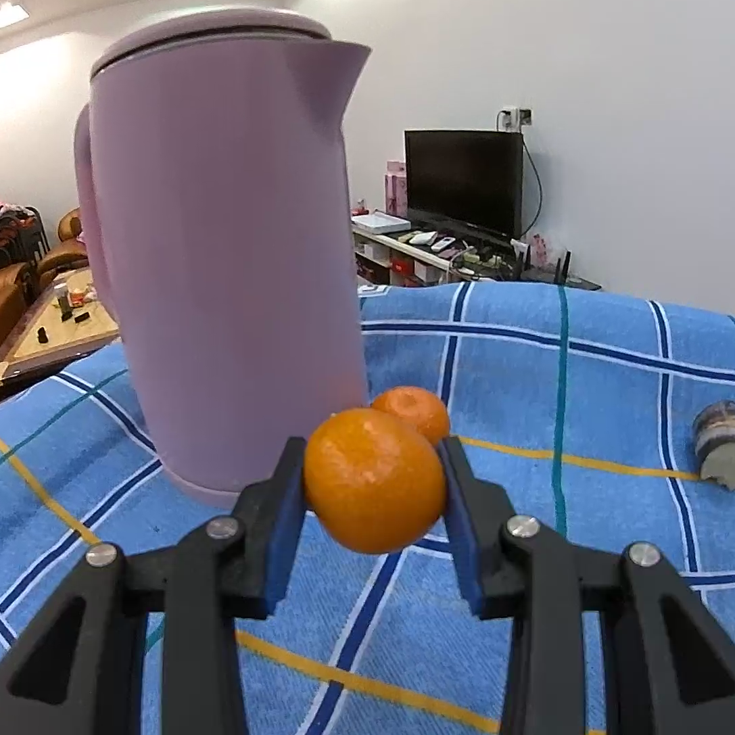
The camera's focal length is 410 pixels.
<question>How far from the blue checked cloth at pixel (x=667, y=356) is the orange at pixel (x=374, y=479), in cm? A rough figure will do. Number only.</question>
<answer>25</answer>
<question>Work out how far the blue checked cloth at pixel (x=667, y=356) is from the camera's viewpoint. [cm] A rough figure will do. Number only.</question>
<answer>23</answer>
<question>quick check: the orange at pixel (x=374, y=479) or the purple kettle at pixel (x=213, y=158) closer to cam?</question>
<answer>orange</answer>
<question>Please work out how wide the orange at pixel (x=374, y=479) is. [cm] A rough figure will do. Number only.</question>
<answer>3</answer>
